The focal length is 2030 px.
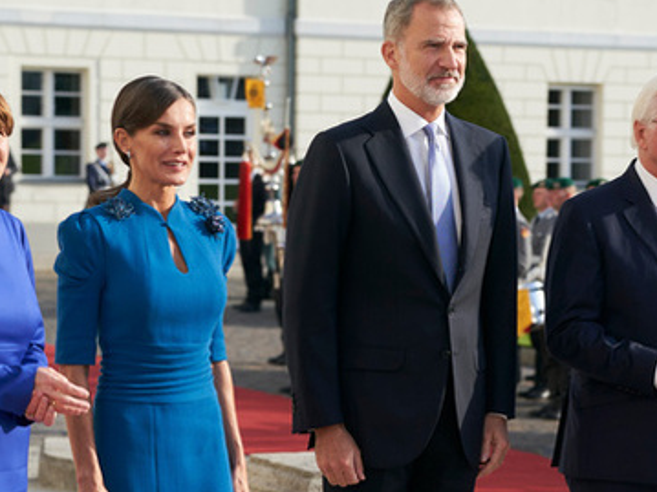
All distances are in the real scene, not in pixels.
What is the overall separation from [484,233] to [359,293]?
1.27 ft

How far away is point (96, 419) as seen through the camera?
5.08 metres

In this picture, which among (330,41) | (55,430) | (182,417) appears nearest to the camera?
(182,417)

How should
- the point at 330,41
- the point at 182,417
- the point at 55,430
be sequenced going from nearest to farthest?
the point at 182,417 → the point at 55,430 → the point at 330,41

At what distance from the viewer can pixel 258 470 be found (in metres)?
10.7

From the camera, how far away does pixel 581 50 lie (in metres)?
34.8

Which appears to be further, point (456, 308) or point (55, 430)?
point (55, 430)

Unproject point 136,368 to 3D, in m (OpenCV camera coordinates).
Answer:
(-0.47, 0.30, 5.05)

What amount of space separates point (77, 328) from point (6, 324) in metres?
0.22

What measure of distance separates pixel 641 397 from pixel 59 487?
6.84m

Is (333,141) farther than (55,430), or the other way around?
(55,430)

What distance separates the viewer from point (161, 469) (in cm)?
501

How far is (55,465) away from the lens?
39.4 feet

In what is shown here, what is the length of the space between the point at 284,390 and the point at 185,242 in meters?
12.8

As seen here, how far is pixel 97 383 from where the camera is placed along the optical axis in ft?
16.7

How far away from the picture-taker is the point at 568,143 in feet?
116

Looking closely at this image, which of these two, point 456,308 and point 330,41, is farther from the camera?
point 330,41

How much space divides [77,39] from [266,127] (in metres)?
9.52

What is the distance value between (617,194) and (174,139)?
4.66 ft

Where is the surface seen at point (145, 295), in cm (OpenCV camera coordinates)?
(-44, 12, 503)

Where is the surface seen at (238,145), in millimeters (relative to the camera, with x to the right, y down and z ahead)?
(-1454, -1643, 33846)

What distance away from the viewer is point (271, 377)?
18551 millimetres

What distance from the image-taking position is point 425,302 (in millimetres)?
5388
